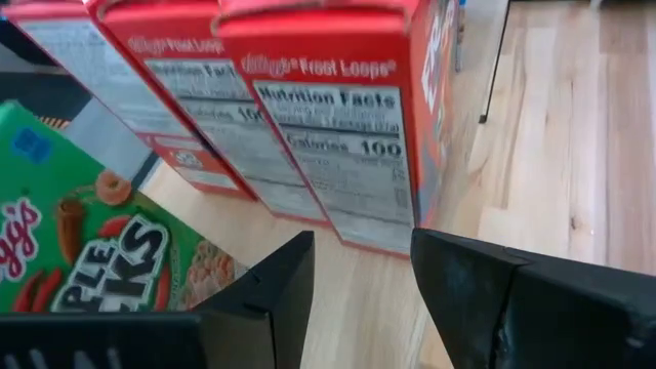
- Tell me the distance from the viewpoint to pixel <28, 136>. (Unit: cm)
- 7.9 cm
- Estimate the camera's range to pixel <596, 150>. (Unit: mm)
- 326 mm
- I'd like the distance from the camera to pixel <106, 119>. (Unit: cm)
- 196.1 cm
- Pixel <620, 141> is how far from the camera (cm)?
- 32.4 cm
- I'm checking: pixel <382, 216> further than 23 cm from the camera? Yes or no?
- No
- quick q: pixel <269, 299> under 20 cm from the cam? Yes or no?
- Yes
